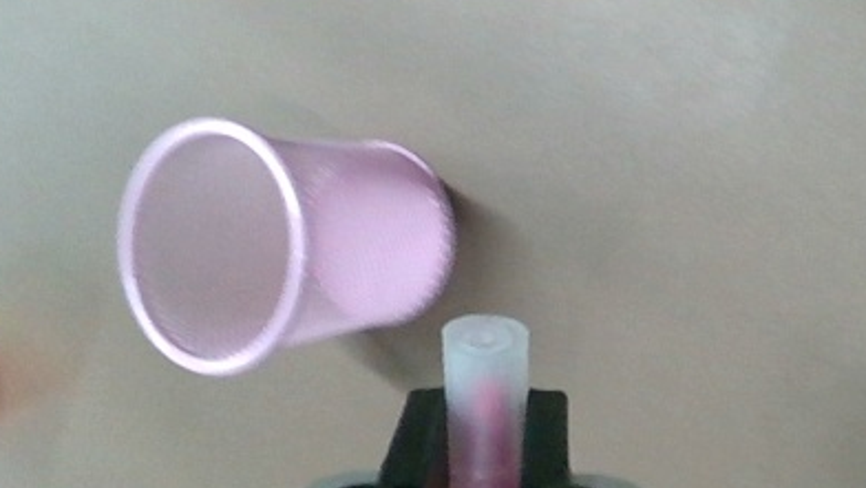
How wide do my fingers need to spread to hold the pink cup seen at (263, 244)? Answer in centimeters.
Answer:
around 7 centimeters
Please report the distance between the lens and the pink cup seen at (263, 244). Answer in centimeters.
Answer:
around 38 centimeters
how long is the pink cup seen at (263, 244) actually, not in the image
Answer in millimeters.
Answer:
around 130 millimeters
